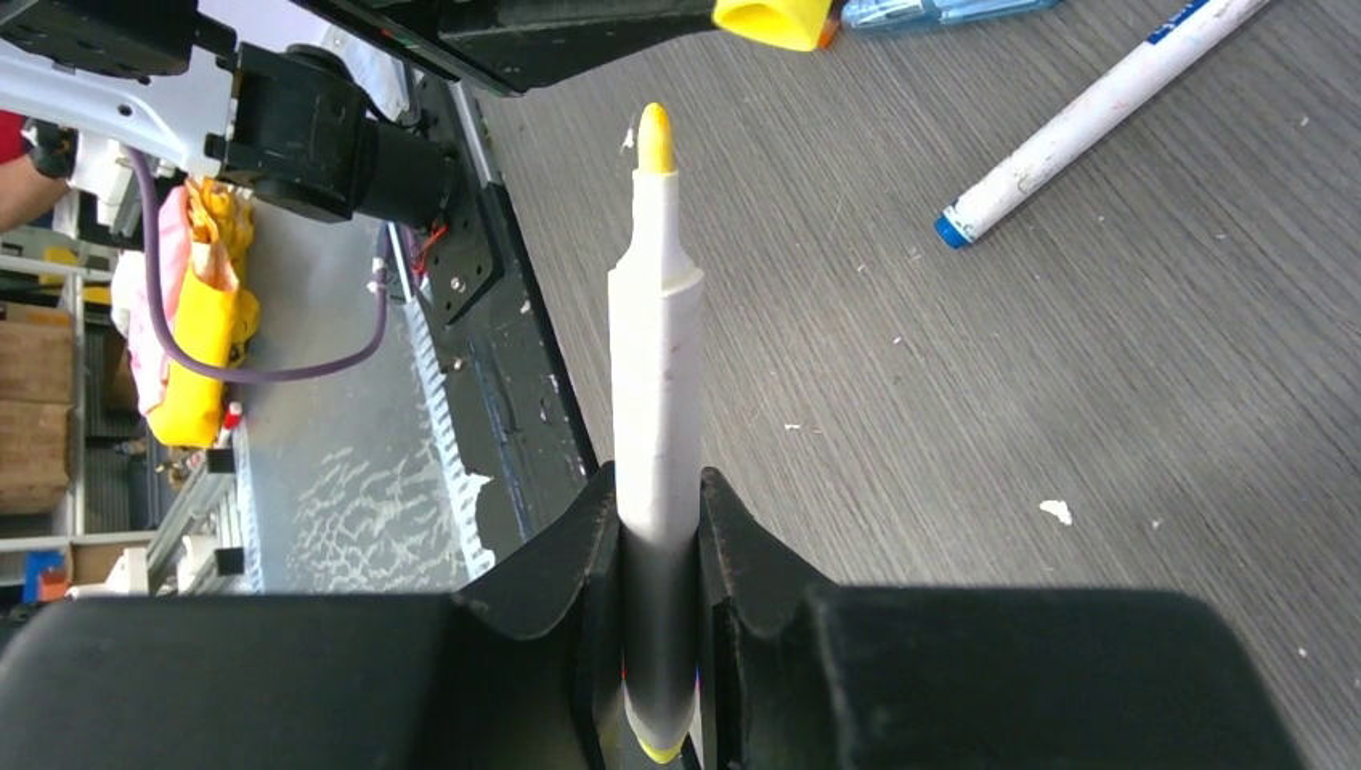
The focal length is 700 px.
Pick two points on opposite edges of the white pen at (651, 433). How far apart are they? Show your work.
Physical size ≈ 1.2 cm
Edge pixels: (613, 433), (700, 434)
Size in pixels = √((700 − 613)² + (434 − 433)²) = 87 px
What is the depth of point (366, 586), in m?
0.53
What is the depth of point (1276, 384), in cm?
19.3
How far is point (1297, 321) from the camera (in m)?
0.19
